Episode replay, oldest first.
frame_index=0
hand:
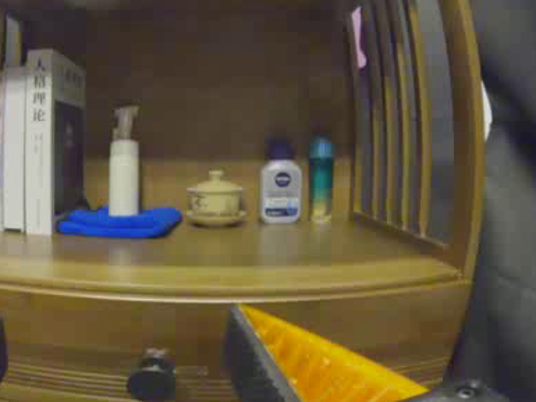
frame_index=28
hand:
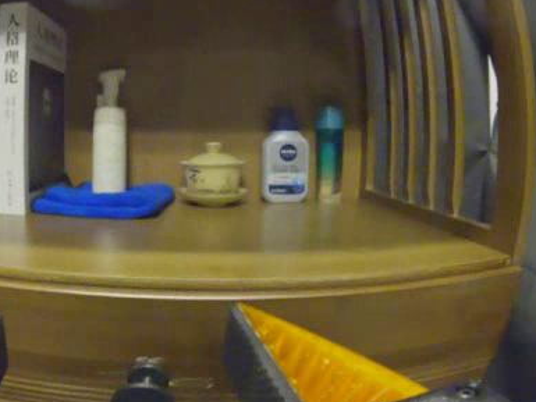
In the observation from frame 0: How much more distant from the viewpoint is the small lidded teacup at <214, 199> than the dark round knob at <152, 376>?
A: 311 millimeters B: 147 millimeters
A
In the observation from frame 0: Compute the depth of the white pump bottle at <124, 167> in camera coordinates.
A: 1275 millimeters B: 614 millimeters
B
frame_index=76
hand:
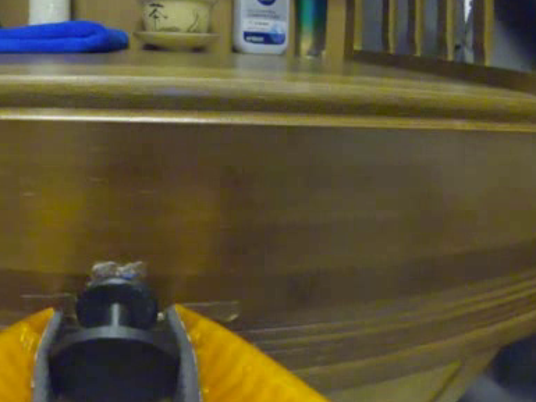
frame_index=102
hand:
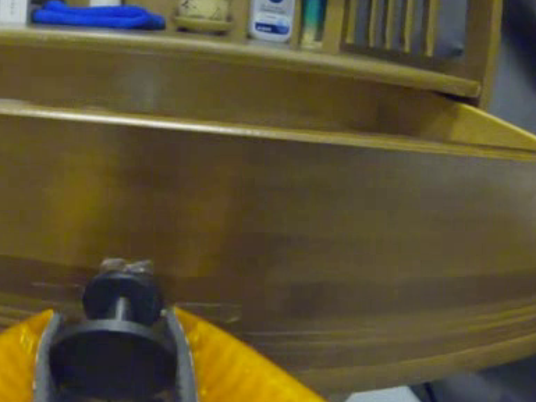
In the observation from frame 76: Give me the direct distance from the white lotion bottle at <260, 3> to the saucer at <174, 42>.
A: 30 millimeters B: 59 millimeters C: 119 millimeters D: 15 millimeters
C
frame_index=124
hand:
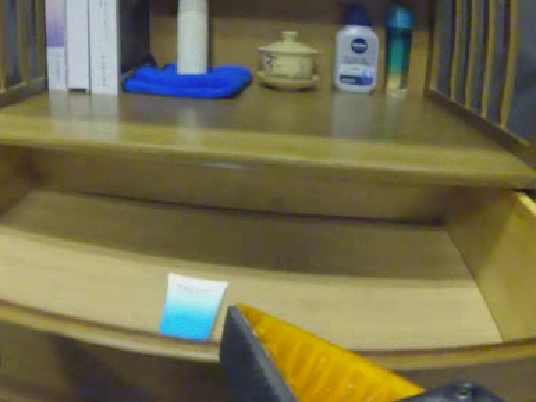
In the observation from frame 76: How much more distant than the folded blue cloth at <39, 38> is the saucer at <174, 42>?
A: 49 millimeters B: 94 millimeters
B
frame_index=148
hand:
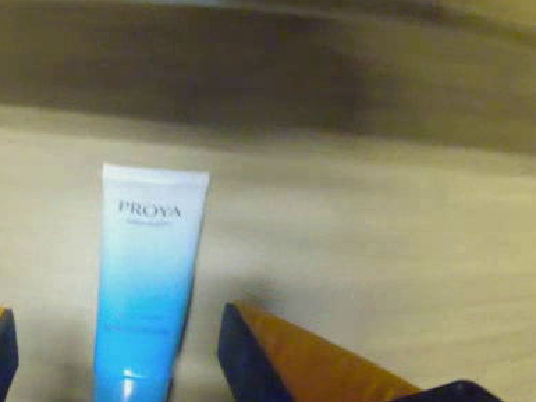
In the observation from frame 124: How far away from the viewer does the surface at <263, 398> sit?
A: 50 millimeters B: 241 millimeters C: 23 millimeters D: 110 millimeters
D
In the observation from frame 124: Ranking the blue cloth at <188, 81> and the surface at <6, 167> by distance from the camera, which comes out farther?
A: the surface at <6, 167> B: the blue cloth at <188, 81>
B
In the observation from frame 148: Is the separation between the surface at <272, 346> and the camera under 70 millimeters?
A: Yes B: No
B
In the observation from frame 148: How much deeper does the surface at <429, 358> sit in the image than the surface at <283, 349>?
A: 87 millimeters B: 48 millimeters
A
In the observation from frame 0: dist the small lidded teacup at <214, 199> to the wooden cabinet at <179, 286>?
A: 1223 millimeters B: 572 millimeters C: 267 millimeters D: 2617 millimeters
C
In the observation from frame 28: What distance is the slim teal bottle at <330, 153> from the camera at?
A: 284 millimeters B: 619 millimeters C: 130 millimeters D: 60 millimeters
B
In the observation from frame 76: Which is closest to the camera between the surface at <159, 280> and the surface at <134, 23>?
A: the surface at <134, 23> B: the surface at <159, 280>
B
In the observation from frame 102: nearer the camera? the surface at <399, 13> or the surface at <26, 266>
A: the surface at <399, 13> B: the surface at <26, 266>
B
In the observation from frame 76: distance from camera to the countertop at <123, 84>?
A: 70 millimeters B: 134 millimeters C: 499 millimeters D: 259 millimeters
B
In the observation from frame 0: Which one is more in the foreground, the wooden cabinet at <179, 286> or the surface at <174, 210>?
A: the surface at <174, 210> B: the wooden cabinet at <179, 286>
B
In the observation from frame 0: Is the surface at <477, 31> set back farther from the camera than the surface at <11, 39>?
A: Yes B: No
A
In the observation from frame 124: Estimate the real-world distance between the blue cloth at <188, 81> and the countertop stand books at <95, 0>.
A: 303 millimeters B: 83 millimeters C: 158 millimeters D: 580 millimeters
C
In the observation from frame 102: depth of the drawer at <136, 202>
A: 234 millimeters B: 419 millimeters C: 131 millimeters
C
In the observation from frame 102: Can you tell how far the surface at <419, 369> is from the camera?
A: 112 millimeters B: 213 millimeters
B
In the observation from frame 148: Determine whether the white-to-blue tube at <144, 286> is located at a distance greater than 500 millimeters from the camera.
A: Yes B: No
B
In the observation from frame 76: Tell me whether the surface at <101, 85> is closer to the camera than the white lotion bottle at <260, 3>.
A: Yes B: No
A
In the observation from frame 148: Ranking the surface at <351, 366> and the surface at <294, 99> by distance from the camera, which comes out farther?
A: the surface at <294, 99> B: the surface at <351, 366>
A
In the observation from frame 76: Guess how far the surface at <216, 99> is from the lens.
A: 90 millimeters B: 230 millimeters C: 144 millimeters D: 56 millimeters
C
